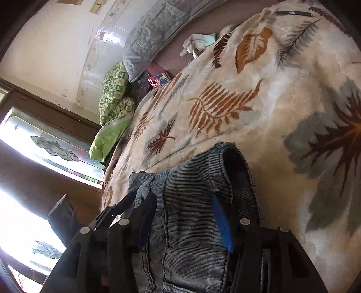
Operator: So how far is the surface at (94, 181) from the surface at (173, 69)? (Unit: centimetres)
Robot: Estimated: 106.9 centimetres.
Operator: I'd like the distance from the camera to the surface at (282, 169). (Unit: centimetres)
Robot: It's 10.1 centimetres away.
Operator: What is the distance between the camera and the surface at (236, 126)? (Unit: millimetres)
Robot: That's 172 millimetres.
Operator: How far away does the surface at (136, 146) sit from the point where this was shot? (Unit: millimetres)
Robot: Maybe 478 millimetres.
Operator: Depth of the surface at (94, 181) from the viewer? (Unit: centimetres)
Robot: Depth: 102.5 centimetres.
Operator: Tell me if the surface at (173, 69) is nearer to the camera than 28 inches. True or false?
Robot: True.
